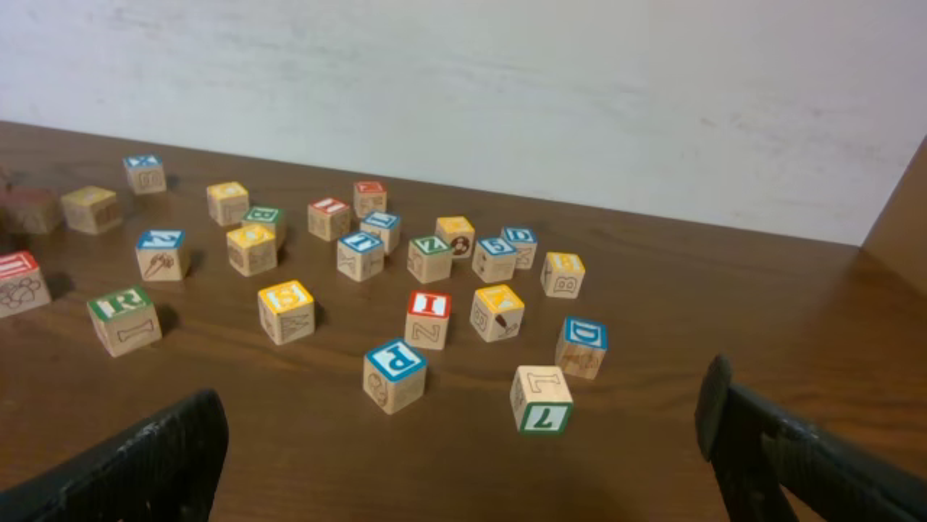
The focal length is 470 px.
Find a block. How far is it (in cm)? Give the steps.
Location: (394, 363)
Edge pixels: (370, 351), (417, 398)
Apparent span = √((417 − 370)² + (398 − 351)²) = 66 px
Real span ≈ 4.3 cm
Distance = focal length × real span ÷ apparent span = 470 × 4.3 ÷ 66 = 30.6 cm
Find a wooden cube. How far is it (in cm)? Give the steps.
Location: (123, 316)
Edge pixels: (115, 292), (134, 348)
Apparent span = √((134 − 115)² + (348 − 292)²) = 59 px
Real span ≈ 3.9 cm
Distance = focal length × real span ÷ apparent span = 470 × 3.9 ÷ 59 = 31.1 cm
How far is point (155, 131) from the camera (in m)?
0.597
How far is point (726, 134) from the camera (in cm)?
57.5
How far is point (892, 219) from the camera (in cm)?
60.7
